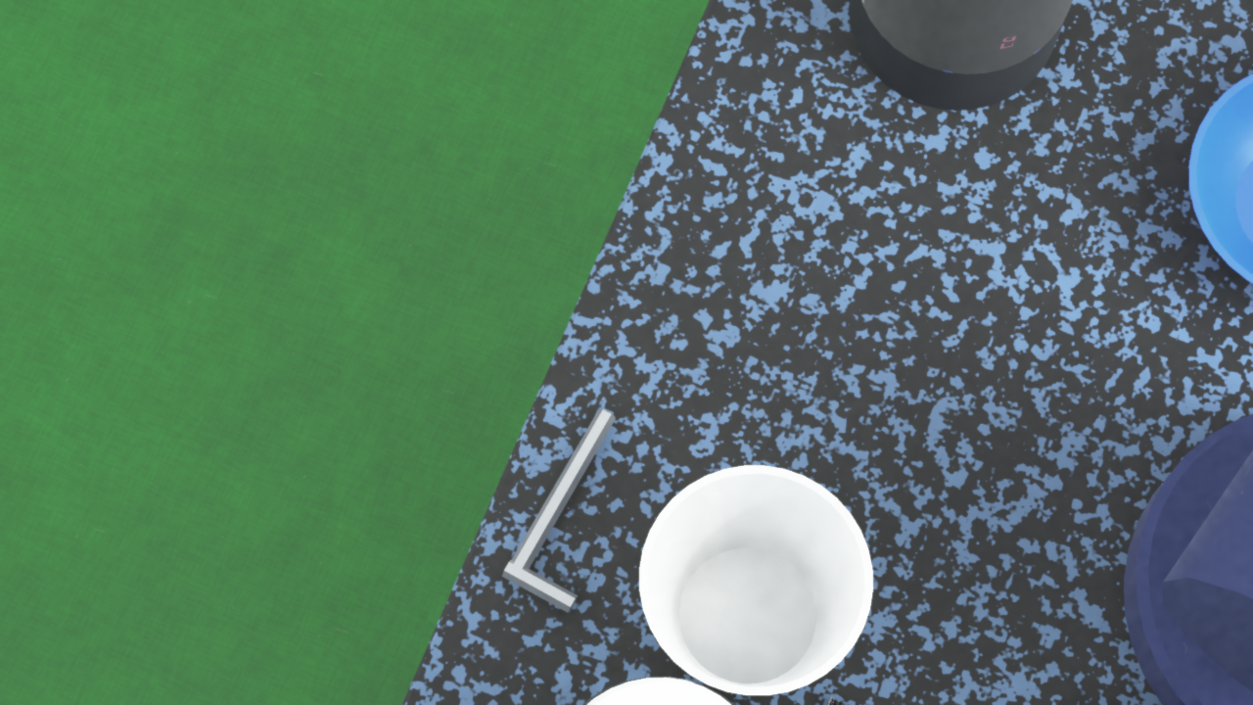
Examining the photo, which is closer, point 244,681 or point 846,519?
point 846,519

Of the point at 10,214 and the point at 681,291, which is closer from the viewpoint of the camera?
the point at 681,291

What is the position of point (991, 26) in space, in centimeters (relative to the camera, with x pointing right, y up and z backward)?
(13.9, 12.4, -103.0)

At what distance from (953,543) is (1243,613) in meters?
0.173

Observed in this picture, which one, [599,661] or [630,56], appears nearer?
[599,661]

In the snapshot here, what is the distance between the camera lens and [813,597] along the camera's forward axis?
41.48 inches

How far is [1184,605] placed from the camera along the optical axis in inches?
37.21

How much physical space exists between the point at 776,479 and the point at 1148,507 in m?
0.154

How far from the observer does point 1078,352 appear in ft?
3.561

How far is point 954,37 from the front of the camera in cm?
104.3

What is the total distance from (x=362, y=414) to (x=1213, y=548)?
0.902 m

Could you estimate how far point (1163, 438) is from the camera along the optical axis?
107.6 centimetres

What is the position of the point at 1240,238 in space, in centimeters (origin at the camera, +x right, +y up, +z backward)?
(24.8, 4.6, -109.2)

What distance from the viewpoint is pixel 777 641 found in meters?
1.049

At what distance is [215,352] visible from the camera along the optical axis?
5.741 ft

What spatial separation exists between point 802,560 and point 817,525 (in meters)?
0.038

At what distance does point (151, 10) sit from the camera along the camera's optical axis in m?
1.816

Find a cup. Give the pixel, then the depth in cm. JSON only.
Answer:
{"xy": [756, 580], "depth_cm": 105.6}
